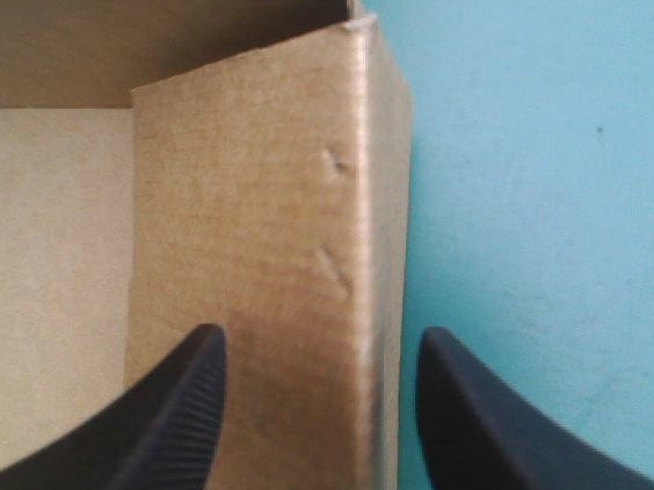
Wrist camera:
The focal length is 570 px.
Depth to pixel <68, 448>, please.
A. 31.7 cm B. 12.1 cm C. 7.5 cm D. 19.6 cm

C.

how far away is pixel <200, 382> from pixel <108, 287>
A. 16.0 cm B. 29.9 cm C. 104.6 cm D. 55.9 cm

A.

From where this photo was taken, how far away is pixel <81, 397>?
A. 24.3 cm B. 11.5 cm

A.

How far away from the viewer does pixel <561, 126> sit?
A. 38.2 cm B. 22.1 cm C. 66.0 cm

B.

Q: distance between pixel <164, 361> and pixel <81, 397>?
A. 3.7 cm B. 16.7 cm C. 7.9 cm D. 1.8 cm

B.

What distance separates pixel <200, 382> from the camera?
A. 10.1 cm B. 19.6 cm C. 38.0 cm

A.

depth from camera for pixel <346, 279>
A. 21.3 cm B. 6.2 cm C. 11.5 cm

C.

the depth at pixel <108, 287>?
A. 5.5 cm B. 11.6 cm C. 24.4 cm

C.

